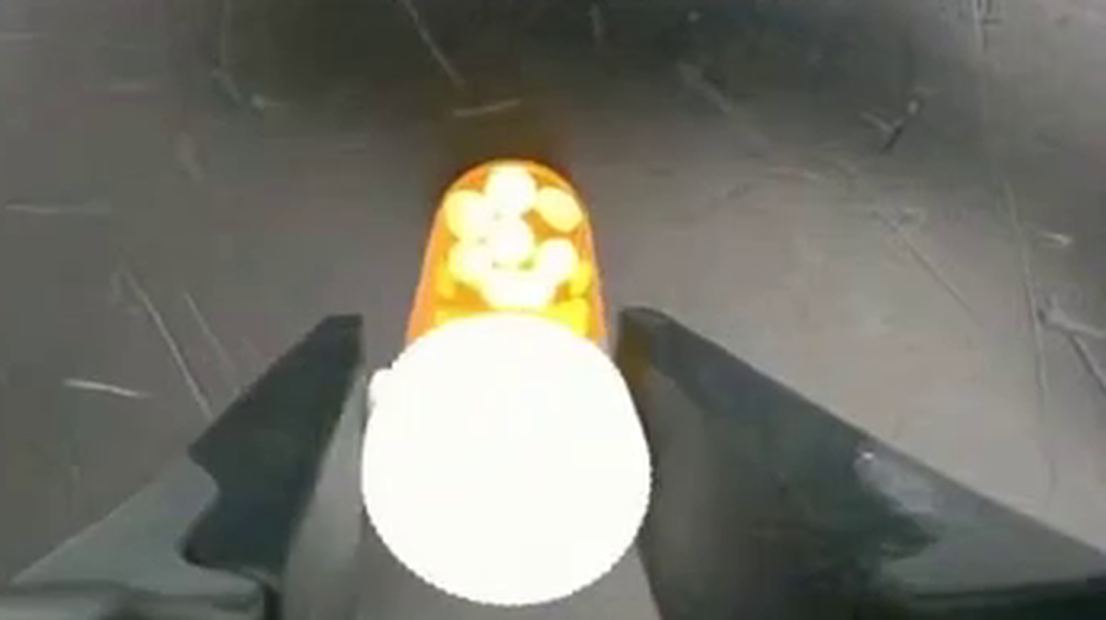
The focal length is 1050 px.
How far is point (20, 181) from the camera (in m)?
0.164
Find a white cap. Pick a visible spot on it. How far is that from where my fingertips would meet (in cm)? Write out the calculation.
Where the fingertips would meet: at (514, 366), depth: about 10.9 cm
White cap: at (506, 473), depth: about 9.1 cm
Ahead = object depth - fingertip depth = 9.1 - 10.9 = -1.8 cm
Right of the fingertips: about -0.2 cm
Down from the fingertips: about 0.6 cm
Straight-line distance = sqrt(ahead^2 + right^2 + down^2) = sqrt((-1.8)^2 + (-0.2)^2 + 0.6^2) = 1.9 cm
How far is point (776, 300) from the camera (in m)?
0.153
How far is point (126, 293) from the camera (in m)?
0.168
